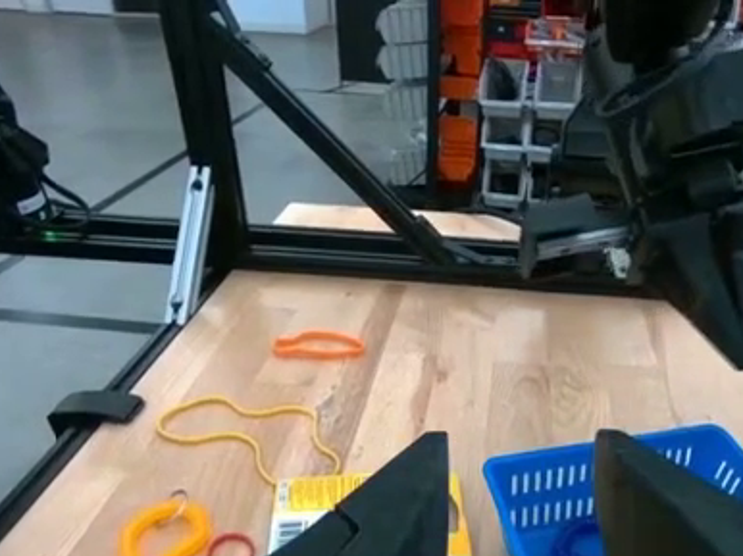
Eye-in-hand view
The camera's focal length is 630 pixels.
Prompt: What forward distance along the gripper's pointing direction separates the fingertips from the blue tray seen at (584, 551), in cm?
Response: 20.1 cm forward.

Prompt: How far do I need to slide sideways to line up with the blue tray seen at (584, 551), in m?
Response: Looks like 0.061 m right.

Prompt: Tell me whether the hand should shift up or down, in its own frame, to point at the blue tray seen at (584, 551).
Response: It's down in the gripper's frame.

